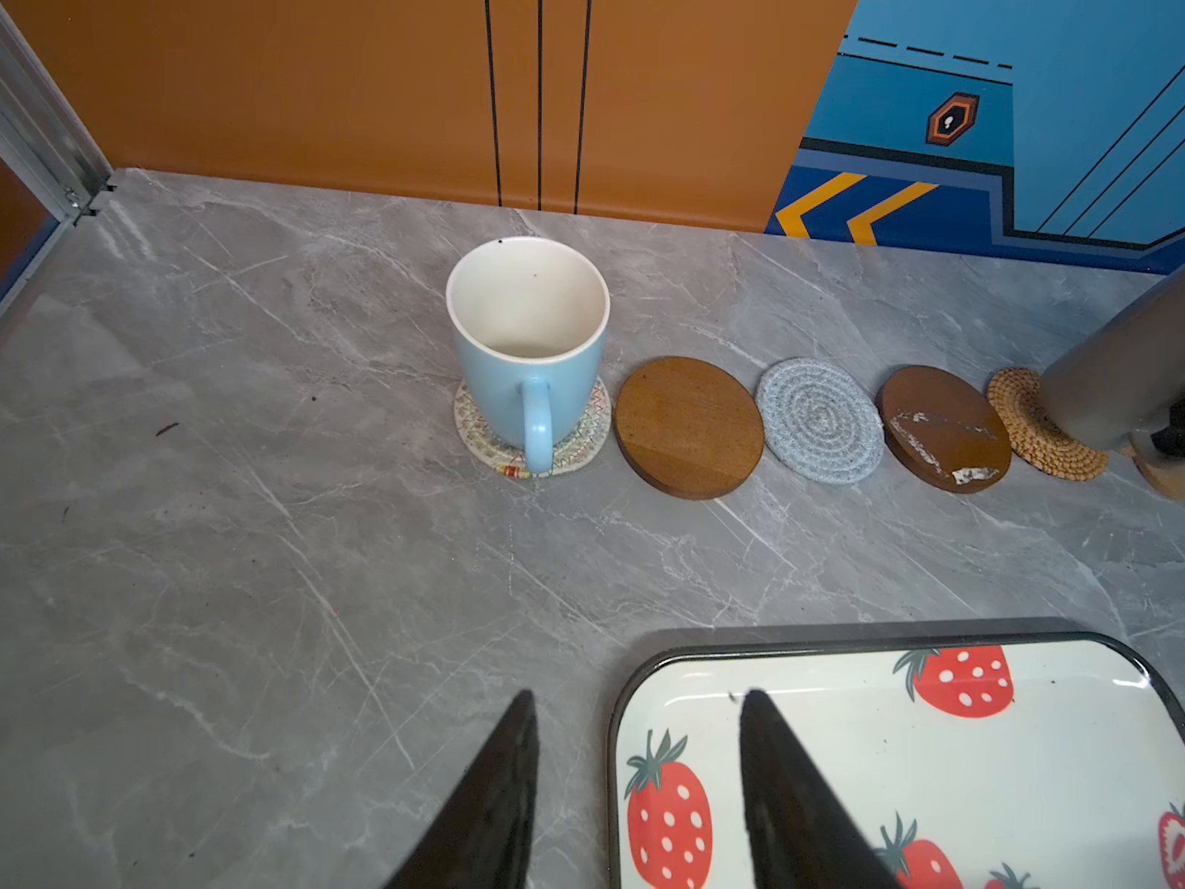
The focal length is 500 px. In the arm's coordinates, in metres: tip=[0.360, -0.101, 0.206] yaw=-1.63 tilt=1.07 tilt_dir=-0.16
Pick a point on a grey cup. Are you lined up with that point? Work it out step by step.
Grey cup: pixel (1163, 347)
Where the gripper would land, going straight down: (566, 772)
Offset right in the picture ~ 0.359 m
Offset up in the picture ~ 0.212 m
Picture right, in the arm's axes = (cos(yaw), sin(yaw)) = (cos(-1.63), sin(-1.63)) = (-0.059, -0.998)
Picture up, in the arm's axes = (-sin(yaw), cos(yaw)) = (0.998, -0.059)
Move = offset right * picture right + offset up * picture up = 0.359 * (-0.059, -0.998) + 0.212 * (0.998, -0.059) = (0.190, -0.371) m
Goal = tip + move = (0.360, -0.101) + (0.190, -0.371) = (0.550, -0.472) m
Length of the move = sqrt(0.190**2 + (-0.371)**2) = 0.417 m
Lined up (within 0.02 m)? 0.417 >= 0.02, so no
